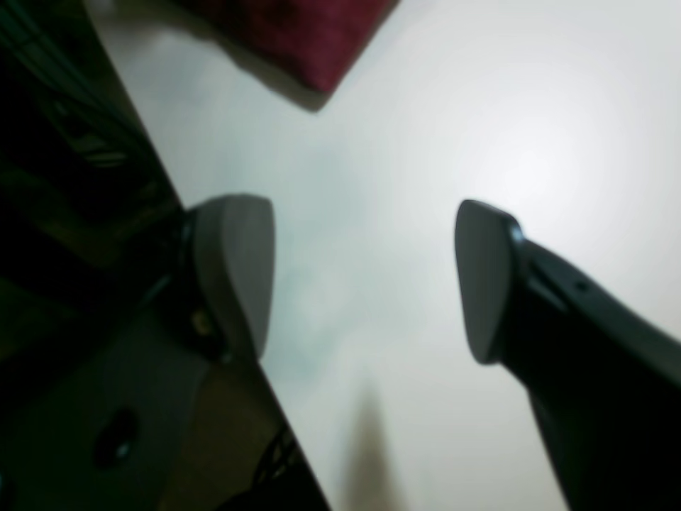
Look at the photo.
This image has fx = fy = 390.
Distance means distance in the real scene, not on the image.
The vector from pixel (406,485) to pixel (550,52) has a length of 244 mm.
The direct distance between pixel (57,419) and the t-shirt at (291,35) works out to 226 mm.
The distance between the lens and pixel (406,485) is 158 mm.
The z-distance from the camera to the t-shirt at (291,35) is 225 mm.
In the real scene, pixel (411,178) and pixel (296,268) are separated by 77 mm, point to point.
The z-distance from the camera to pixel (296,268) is 197 mm.
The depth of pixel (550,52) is 222 mm.
